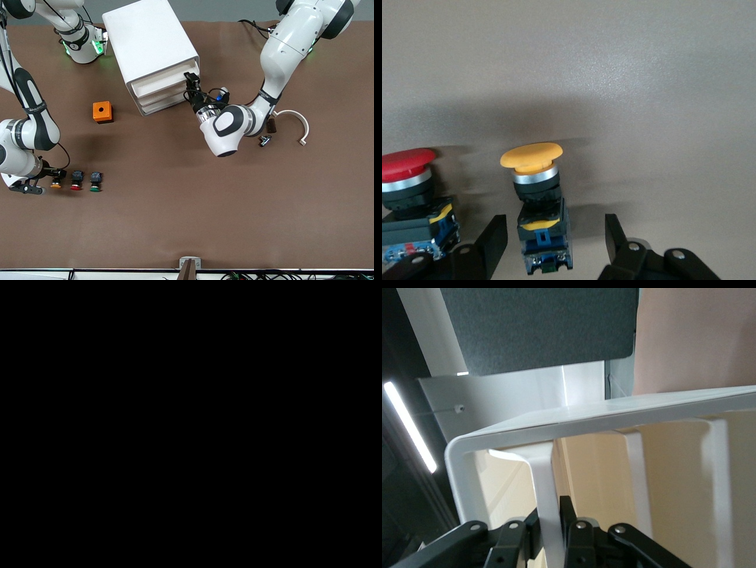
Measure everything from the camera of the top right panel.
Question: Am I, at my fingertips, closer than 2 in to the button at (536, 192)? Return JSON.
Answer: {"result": true}

